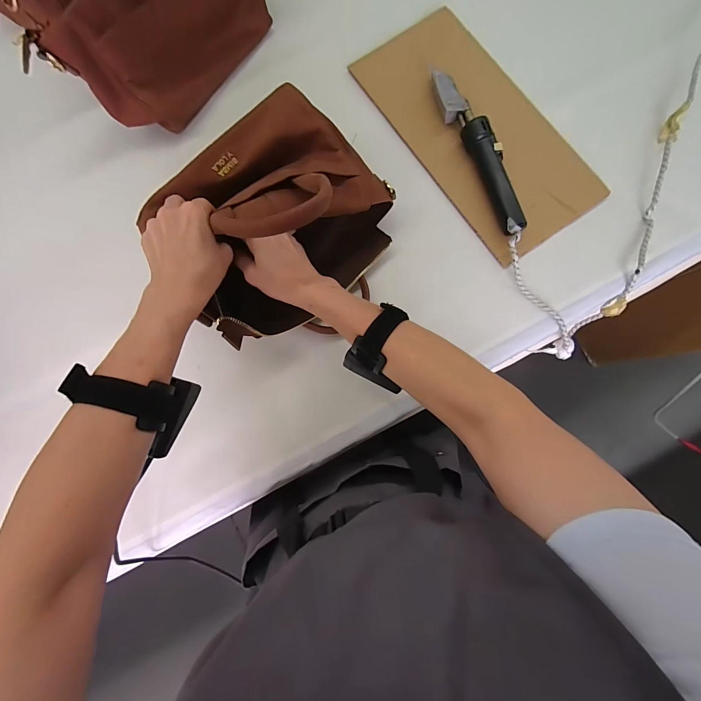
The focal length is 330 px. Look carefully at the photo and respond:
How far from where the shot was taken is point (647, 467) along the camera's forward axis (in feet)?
3.85

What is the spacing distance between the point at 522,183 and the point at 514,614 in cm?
52.0

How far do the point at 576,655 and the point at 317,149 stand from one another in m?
0.45

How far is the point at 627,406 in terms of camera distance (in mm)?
1182

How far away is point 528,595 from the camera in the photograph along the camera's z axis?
0.15m

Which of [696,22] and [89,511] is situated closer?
[89,511]

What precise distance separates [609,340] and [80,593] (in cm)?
145.5

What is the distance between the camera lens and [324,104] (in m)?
0.49

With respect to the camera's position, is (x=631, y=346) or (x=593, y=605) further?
(x=631, y=346)

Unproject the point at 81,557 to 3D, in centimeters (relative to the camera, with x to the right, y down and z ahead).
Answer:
(-15.6, 12.0, 19.2)

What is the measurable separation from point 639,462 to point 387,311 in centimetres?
143.6

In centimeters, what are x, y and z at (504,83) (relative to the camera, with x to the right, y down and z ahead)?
(23.6, -40.9, 49.5)

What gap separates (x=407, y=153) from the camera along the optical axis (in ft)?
1.57

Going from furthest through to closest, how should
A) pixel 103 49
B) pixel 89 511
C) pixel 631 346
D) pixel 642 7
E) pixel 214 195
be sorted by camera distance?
1. pixel 631 346
2. pixel 642 7
3. pixel 103 49
4. pixel 214 195
5. pixel 89 511

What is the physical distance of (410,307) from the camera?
454mm

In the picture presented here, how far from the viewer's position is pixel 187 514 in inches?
16.73

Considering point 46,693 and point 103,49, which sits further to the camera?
point 103,49

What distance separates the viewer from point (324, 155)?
0.38 meters

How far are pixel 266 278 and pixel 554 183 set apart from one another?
1.402 feet

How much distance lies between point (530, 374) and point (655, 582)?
5.227 feet

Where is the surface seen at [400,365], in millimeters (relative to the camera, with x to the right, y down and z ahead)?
(43, 13, 282)

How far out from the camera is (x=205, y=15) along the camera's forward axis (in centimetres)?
44.6

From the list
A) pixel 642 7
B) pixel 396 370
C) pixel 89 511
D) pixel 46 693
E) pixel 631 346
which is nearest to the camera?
pixel 46 693
